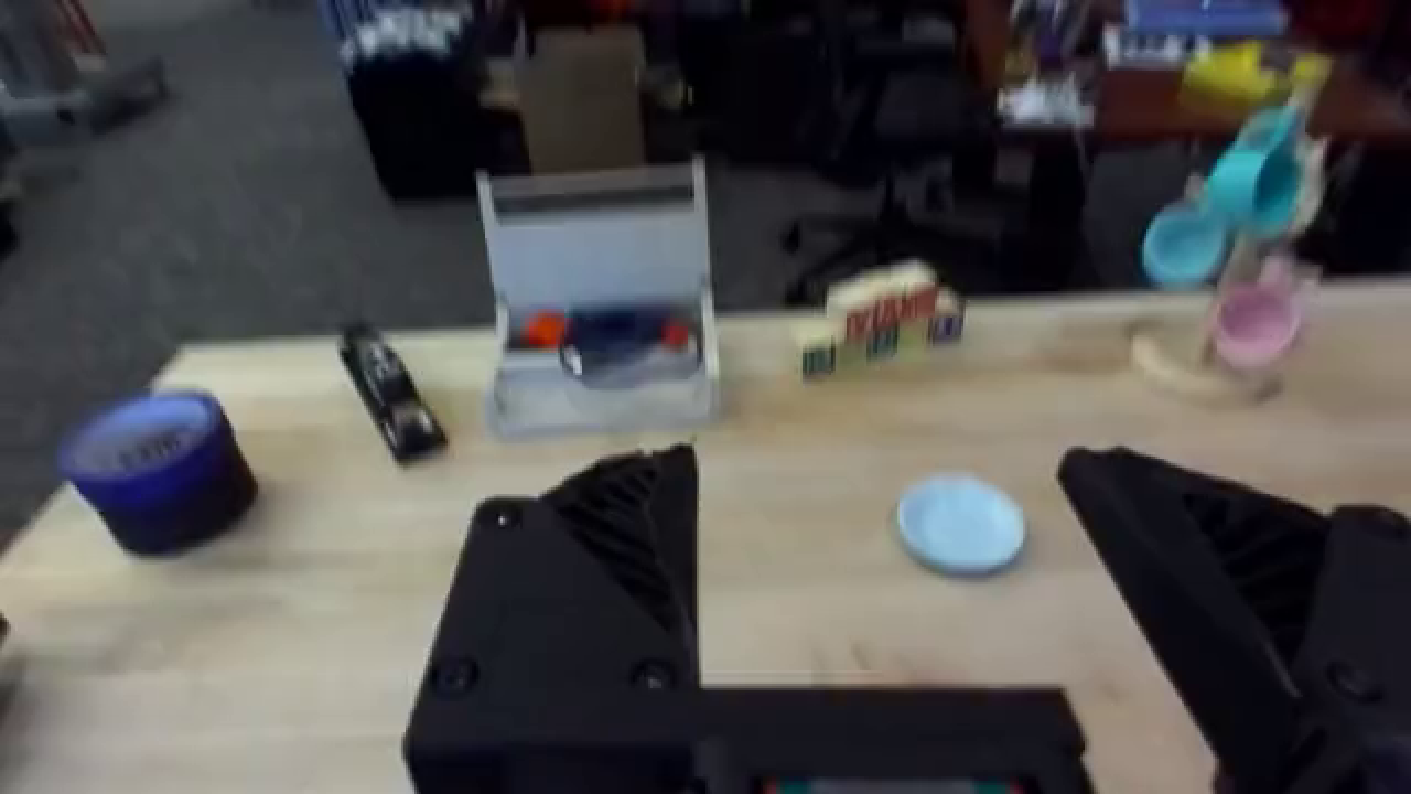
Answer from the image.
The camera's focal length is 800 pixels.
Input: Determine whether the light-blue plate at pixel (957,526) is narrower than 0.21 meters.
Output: yes
